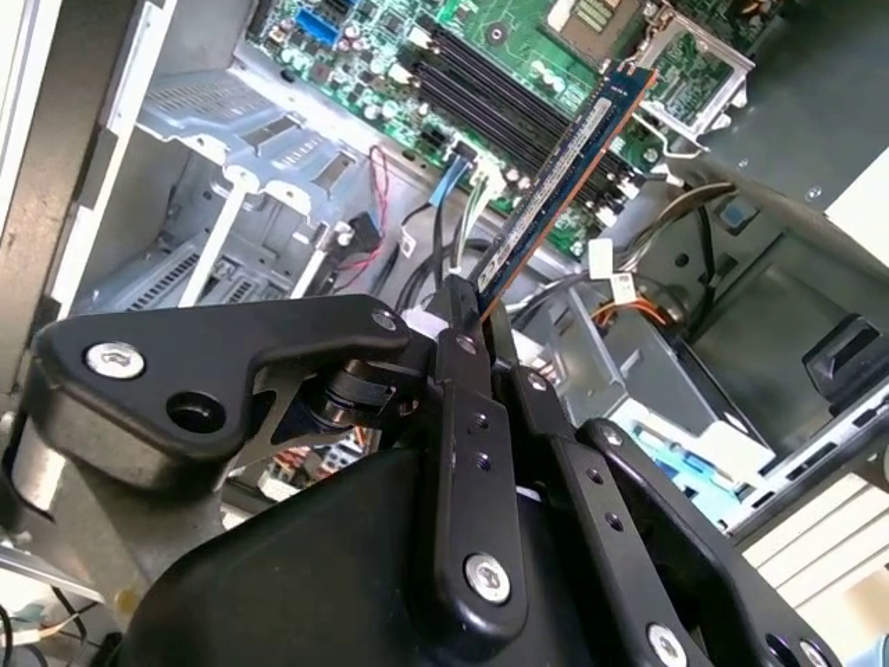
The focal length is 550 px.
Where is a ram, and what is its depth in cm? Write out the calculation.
Position in the image: (570, 182)
Opposite edges: (478, 299), (635, 68)
Size in the image = √((635 - 478)² + (299 - 68)²) = 279 px
True size ≈ 6.6 cm
Depth = focal length × true size / size in the image = 550 × 6.6 / 279 = 13.0 cm
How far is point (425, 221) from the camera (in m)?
0.363
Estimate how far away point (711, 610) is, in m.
0.085
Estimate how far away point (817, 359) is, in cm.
24.5
